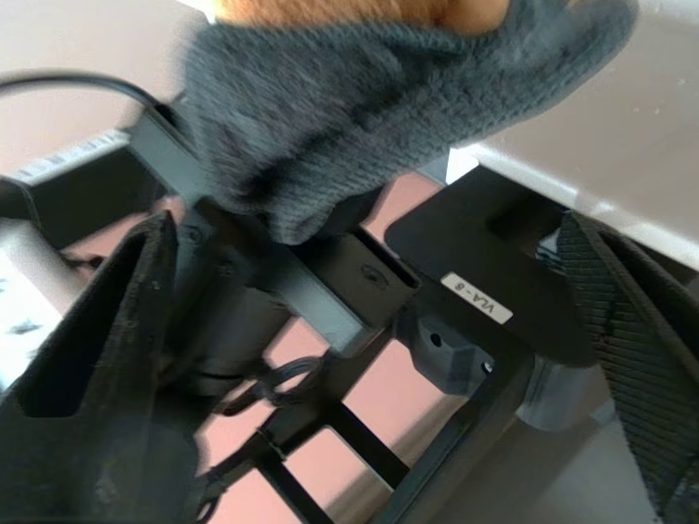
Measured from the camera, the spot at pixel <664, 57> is 30.8 centimetres away.
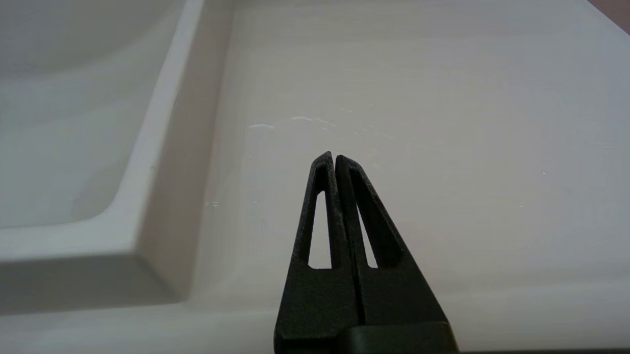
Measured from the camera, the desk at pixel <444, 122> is 25.9 centimetres away.
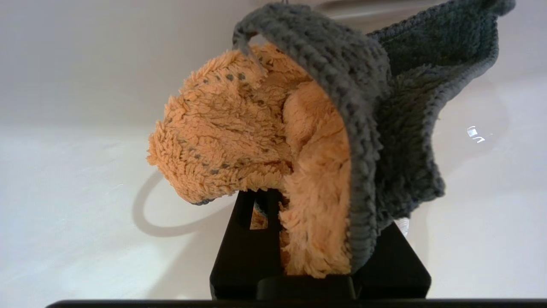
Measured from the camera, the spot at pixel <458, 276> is 19.0 centimetres away.
